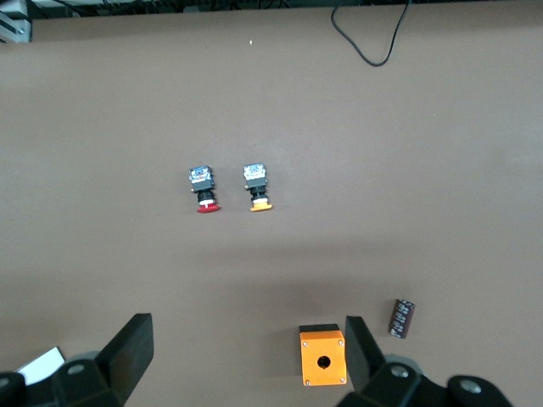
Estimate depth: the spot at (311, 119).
58.5 cm
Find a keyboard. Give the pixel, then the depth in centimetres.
not found
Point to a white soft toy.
not visible
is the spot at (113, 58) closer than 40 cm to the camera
nope
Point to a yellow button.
(257, 188)
